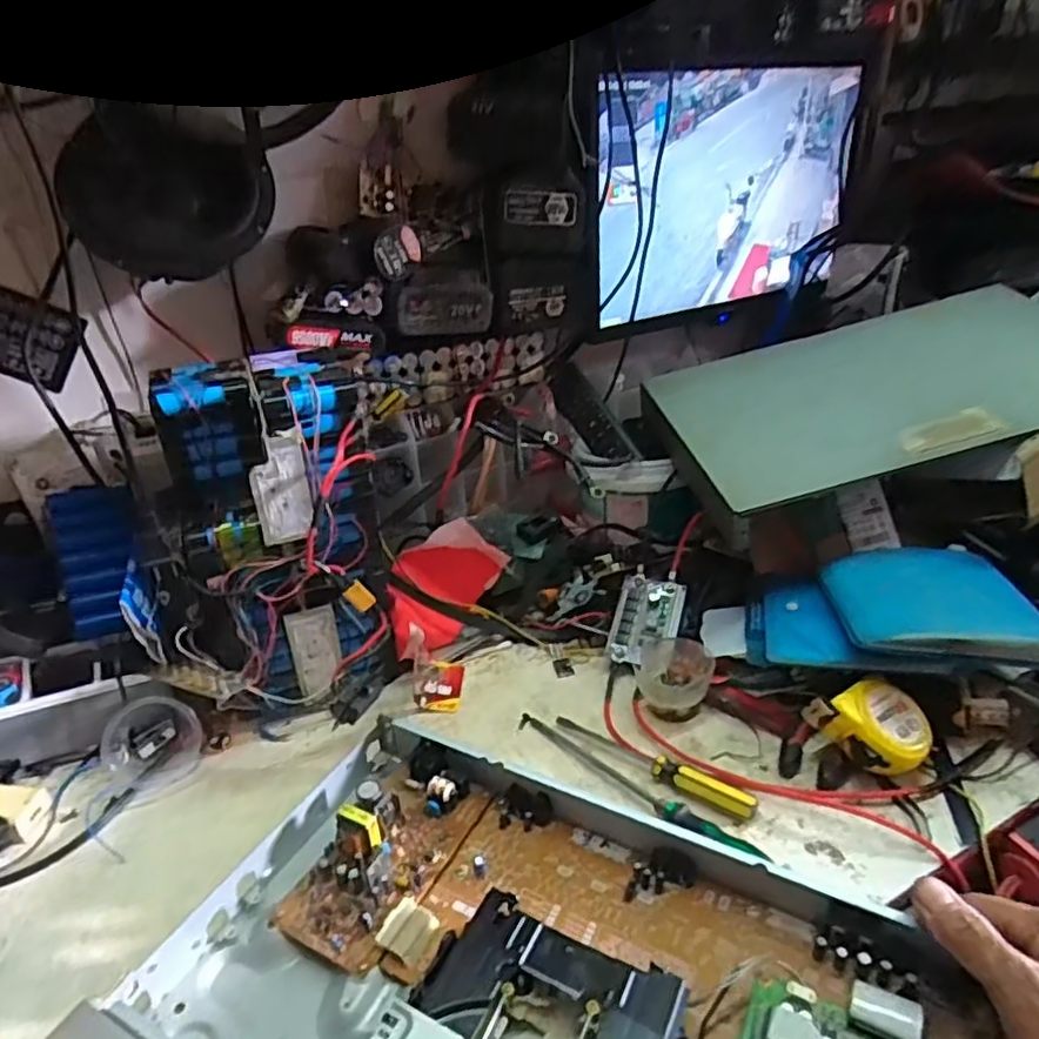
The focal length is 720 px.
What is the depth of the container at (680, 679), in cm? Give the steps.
Edges: (675, 637), (675, 721)
True size parallel to the image plane ≈ 7.3 cm
Size in pixels = 721 - 637 = 84 px
Depth = focal length × true size / size in pixels = 720 × 7.3 / 84 = 62.6 cm
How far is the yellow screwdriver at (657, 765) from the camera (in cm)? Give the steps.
Edges: (556, 718), (756, 813)
True size parallel to the image plane ≈ 17.3 cm
Size in pixels = √((756 - 556)² + (813 - 718)²) = 221 px
Depth = focal length × true size / size in pixels = 720 × 17.3 / 221 = 56.4 cm
